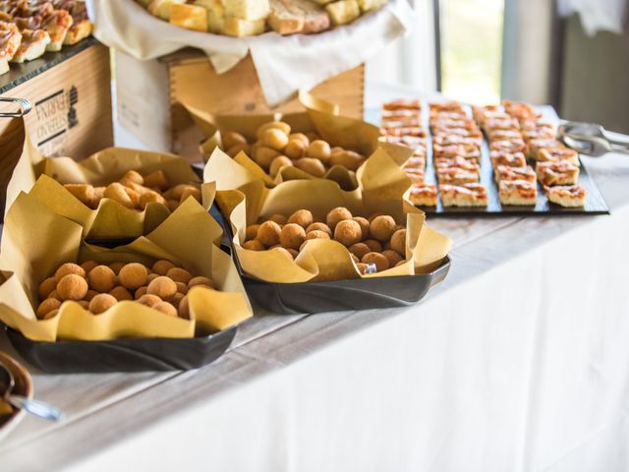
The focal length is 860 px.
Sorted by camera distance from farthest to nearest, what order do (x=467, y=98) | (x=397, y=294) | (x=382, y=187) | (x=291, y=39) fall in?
(x=467, y=98), (x=291, y=39), (x=382, y=187), (x=397, y=294)

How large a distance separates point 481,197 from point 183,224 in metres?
0.53

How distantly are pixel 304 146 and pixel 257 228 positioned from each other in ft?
0.98

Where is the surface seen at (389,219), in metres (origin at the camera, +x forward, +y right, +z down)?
(1.19, 0.10, -0.02)

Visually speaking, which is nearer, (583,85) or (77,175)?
(77,175)

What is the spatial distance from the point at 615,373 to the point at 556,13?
7.01 feet

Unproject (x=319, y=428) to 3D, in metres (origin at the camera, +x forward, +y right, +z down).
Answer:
(1.03, 0.01, 0.23)

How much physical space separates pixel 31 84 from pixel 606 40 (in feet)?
7.63

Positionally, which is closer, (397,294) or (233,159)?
(397,294)

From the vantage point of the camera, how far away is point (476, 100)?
4078mm

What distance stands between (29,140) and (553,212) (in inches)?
32.7

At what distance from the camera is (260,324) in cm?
107

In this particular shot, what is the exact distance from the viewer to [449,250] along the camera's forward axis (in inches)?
46.4

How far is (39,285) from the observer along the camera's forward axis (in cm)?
107

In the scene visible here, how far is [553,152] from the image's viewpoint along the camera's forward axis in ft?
5.22

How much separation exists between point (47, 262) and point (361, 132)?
0.63 m

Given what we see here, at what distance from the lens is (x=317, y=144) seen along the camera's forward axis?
4.71 feet

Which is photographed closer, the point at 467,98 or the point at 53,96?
the point at 53,96

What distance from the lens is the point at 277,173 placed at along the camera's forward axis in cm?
137

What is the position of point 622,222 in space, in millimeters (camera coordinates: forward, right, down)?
(1404, 503, -22)

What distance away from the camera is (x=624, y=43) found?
3027 millimetres

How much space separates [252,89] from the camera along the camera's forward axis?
1.67 m

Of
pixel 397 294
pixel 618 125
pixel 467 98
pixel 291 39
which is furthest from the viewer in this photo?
pixel 467 98
